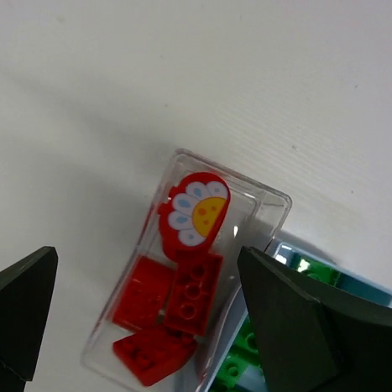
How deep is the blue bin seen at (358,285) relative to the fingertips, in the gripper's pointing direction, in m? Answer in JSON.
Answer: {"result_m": 0.017}
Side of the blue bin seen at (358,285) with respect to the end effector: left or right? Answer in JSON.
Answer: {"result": "right"}
